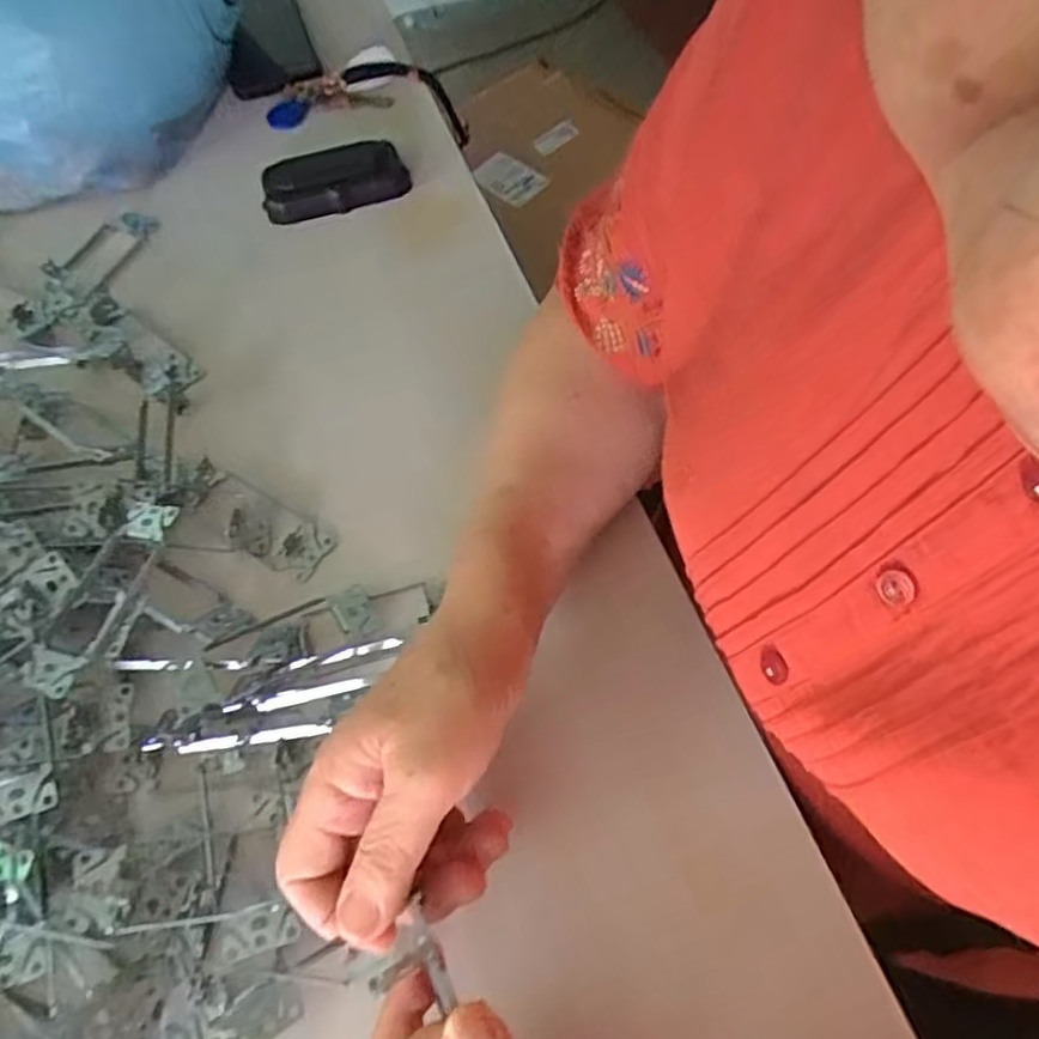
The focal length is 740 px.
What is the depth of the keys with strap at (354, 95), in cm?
64.6
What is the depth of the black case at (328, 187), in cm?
56.3
